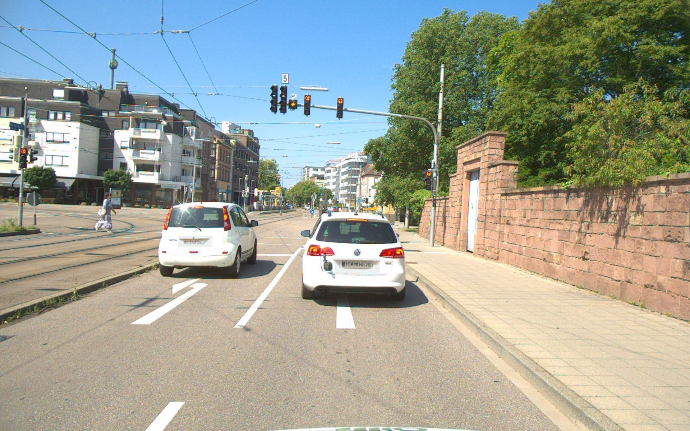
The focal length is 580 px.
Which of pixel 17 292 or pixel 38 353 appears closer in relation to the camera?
pixel 38 353

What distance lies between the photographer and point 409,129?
114 ft

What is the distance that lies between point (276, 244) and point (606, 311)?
14.9 metres

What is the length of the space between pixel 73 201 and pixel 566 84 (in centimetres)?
6701

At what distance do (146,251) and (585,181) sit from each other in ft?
40.6

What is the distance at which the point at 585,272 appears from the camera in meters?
11.3

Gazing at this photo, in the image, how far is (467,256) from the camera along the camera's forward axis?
18743mm

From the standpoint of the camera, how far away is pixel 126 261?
14020mm

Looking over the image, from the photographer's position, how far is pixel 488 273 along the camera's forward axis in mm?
13173

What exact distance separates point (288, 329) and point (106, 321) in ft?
8.14

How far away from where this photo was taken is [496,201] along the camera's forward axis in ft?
57.1

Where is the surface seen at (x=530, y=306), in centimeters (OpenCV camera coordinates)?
(274, 137, 886)

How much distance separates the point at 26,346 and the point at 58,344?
31 centimetres

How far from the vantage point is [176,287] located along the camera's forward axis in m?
10.8

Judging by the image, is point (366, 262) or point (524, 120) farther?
point (524, 120)

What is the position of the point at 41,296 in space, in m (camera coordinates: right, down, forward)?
(-4.72, 1.24, 8.87)

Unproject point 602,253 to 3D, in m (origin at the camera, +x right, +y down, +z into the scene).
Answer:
(4.58, 0.72, 10.58)

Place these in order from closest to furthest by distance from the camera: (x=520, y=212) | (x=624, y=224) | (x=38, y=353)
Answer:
(x=38, y=353), (x=624, y=224), (x=520, y=212)

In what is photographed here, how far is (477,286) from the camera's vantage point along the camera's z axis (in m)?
11.0

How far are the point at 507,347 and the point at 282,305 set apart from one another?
398 cm

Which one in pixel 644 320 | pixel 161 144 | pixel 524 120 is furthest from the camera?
pixel 161 144

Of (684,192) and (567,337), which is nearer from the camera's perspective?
(567,337)

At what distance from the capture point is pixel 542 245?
44.6ft
